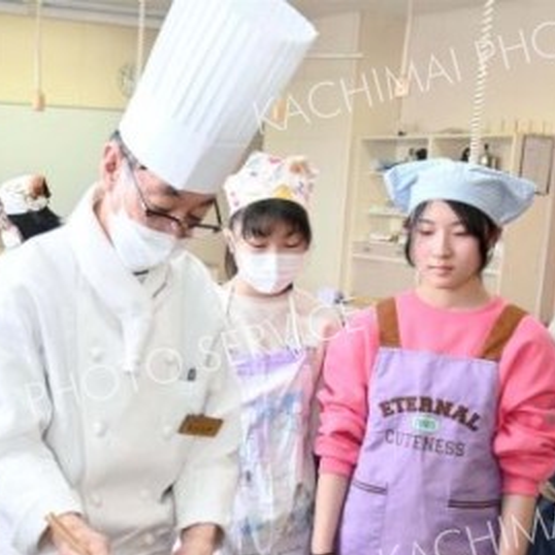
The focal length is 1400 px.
Operator: Between the white chef hat on student located at (461, 188) and the chef's eyeglasses, who has larger size in reality?
Robot: The white chef hat on student is physically larger.
Operator: How far away from the viewer does the chef's eyeglasses sit? Round it.
Robot: Around 6 feet.
Operator: distance from camera to the white chef hat on student located at (461, 188)? Round it.
Robot: The white chef hat on student located at (461, 188) sits about 7 feet away.
